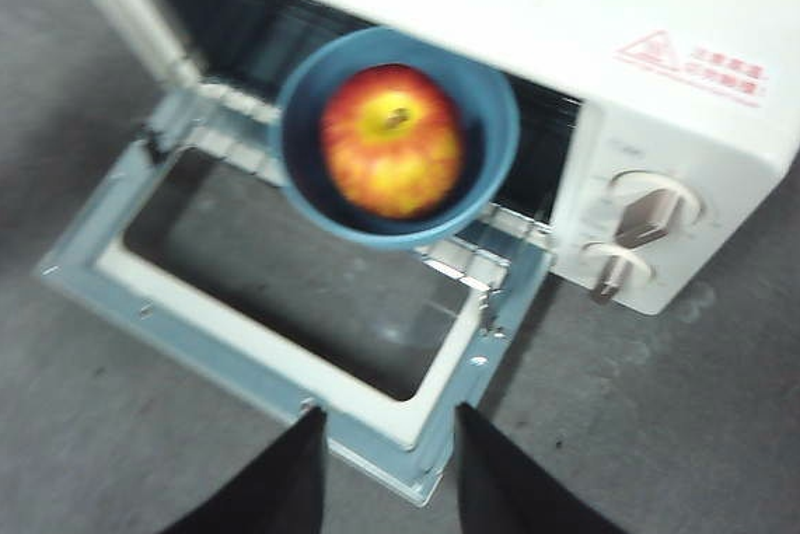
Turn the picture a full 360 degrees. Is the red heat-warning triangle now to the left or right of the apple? right
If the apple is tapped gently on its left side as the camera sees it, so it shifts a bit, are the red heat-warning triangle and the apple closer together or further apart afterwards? closer together
